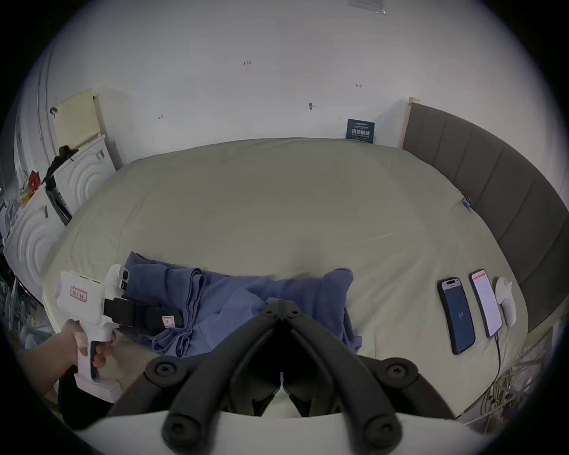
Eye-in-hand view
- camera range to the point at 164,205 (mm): 417
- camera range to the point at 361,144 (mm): 791
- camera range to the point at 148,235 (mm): 328
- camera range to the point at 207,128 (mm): 856
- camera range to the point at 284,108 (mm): 791
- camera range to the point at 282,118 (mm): 832
